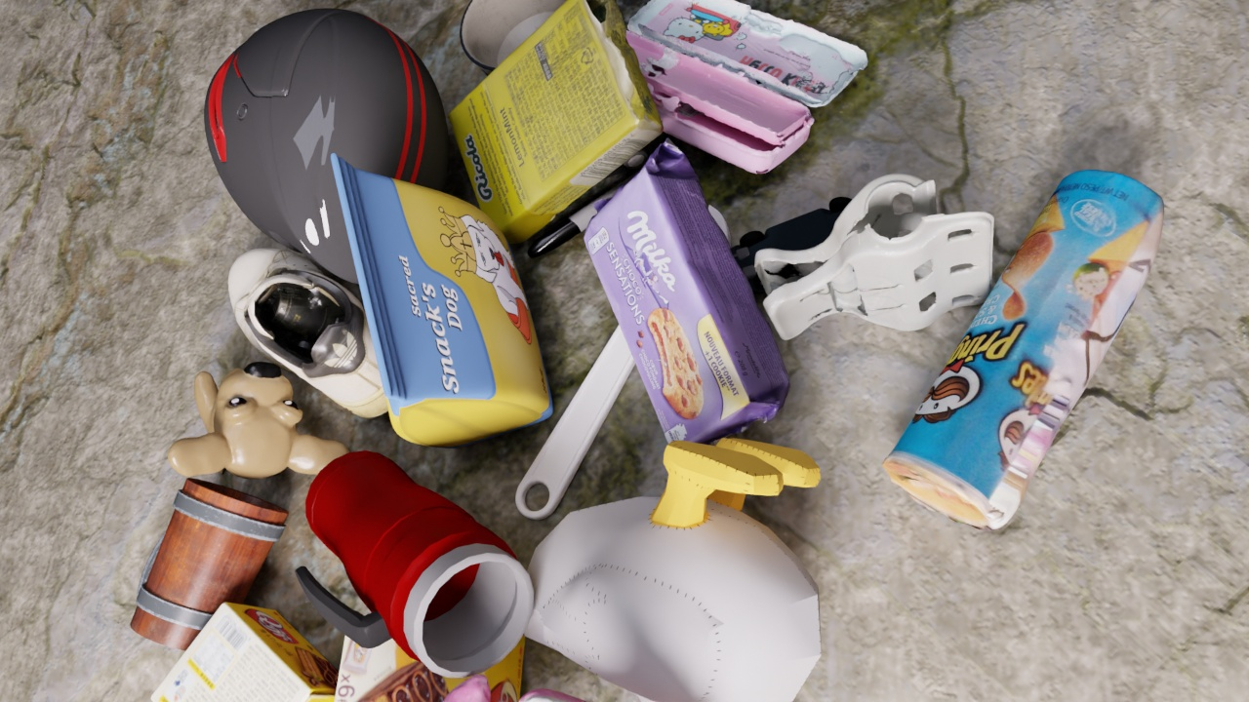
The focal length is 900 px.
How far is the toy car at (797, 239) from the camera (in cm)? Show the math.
Edges: (750, 283), (848, 197)
True span parallel to the image plane ≈ 9.5 cm
Apparent span = √((848 - 750)² + (283 - 197)²) = 130 px
Distance = focal length × true span / apparent span = 900 × 9.5 / 130 = 65.8 cm
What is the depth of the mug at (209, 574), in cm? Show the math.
Edges: (238, 491), (172, 647)
True span parallel to the image plane ≈ 13.1 cm
Apparent span = √((238 - 172)² + (647 - 491)²) = 169 px
Distance = focal length × true span / apparent span = 900 × 13.1 / 169 = 69.8 cm
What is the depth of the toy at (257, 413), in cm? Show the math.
Edges: (167, 451), (347, 451)
True span parallel to the image plane ≈ 14.4 cm
Apparent span = 347 - 167 = 180 px
Distance = focal length × true span / apparent span = 900 × 14.4 / 180 = 72.0 cm
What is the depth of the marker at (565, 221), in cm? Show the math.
Edges: (528, 256), (640, 167)
True span parallel to the image plane ≈ 11.7 cm
Apparent span = √((640 - 528)² + (256 - 167)²) = 143 px
Distance = focal length × true span / apparent span = 900 × 11.7 / 143 = 73.6 cm
